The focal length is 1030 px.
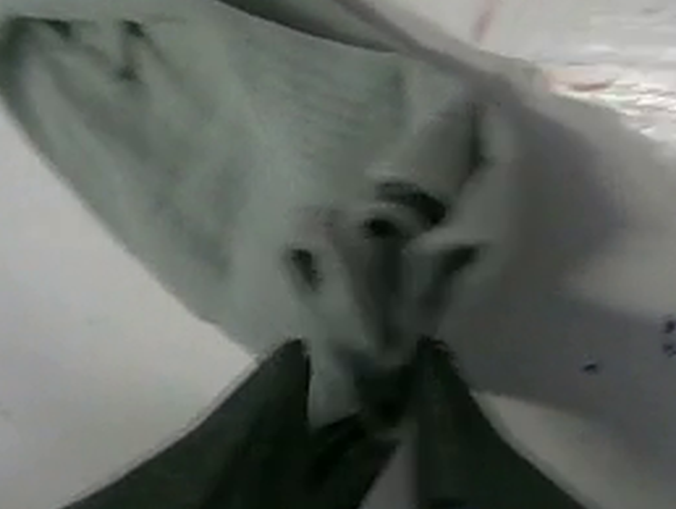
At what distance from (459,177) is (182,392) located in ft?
0.418

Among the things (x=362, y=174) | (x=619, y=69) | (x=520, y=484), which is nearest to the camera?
(x=520, y=484)

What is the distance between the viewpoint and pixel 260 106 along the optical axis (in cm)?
16.8

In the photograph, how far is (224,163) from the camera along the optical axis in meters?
0.186

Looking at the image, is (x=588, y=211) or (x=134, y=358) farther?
(x=134, y=358)

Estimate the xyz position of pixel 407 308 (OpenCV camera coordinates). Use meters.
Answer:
(0.010, 0.008, 0.152)

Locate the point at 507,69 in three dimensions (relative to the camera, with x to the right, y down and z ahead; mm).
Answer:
(24, -26, 146)

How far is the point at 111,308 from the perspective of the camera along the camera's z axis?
0.864 ft

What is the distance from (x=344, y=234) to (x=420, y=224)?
11mm

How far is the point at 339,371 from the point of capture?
158mm

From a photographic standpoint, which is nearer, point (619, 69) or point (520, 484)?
point (520, 484)

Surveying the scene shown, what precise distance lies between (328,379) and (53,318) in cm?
15.3

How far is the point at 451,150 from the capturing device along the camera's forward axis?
145 millimetres

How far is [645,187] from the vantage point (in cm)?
13.6

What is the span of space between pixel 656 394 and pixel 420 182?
0.151ft

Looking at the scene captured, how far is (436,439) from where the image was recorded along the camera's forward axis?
0.106 m

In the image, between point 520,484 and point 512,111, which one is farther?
point 512,111

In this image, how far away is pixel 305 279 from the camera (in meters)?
0.164

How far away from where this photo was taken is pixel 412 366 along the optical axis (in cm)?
14.9

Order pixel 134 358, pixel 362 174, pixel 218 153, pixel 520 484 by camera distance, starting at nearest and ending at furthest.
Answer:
pixel 520 484, pixel 362 174, pixel 218 153, pixel 134 358

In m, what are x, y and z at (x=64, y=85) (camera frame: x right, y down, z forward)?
(-0.053, -0.033, 0.204)

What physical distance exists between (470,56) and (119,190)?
8.3 cm

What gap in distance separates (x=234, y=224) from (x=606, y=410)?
7.5cm
